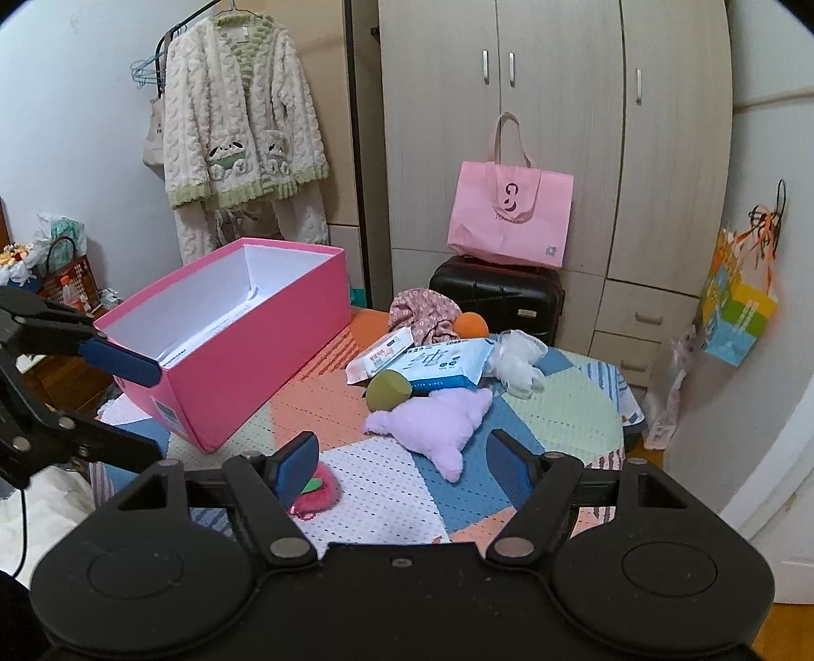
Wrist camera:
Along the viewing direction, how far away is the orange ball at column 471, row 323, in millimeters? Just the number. 449
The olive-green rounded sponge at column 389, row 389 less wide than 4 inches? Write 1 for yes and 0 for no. 1
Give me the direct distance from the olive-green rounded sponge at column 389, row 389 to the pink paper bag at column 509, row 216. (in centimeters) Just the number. 74.7
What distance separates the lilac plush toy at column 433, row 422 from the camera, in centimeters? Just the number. 32.5
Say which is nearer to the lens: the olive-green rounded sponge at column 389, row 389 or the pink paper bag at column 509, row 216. olive-green rounded sponge
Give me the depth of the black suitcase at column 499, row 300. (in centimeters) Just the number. 94.9
